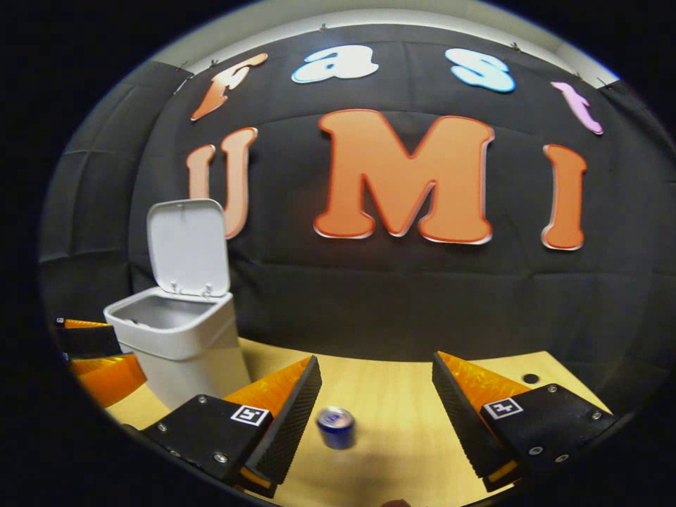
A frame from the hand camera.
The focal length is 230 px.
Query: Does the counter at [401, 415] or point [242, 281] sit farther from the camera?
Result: When the counter at [401, 415] and point [242, 281] are compared by camera distance, the farther is point [242, 281].
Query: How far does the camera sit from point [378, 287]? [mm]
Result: Seen from the camera, point [378, 287] lies at a depth of 505 millimeters.
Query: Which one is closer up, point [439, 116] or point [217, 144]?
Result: Weighing point [439, 116] against point [217, 144] for camera distance, the nearer is point [439, 116].
